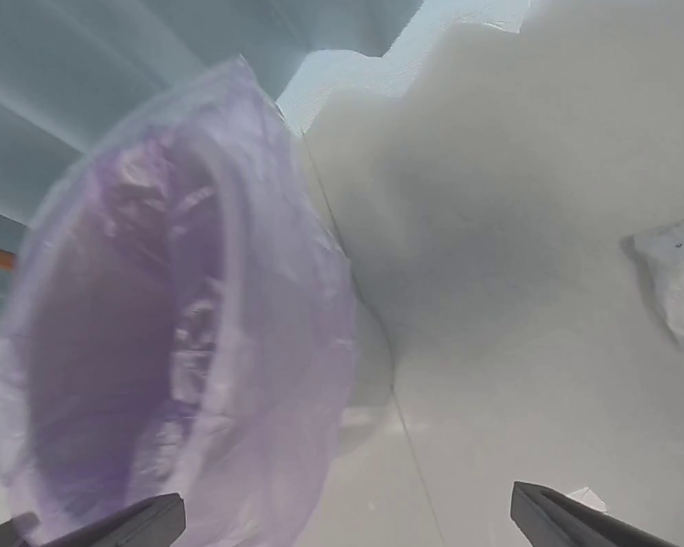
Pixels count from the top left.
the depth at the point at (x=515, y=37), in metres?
Around 0.401 metres
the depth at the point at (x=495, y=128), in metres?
Around 0.367 metres
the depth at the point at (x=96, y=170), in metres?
Around 0.202 metres
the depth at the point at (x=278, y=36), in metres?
Around 0.448 metres
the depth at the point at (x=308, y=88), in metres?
Around 0.525 metres
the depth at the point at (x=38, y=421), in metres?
Around 0.169 metres
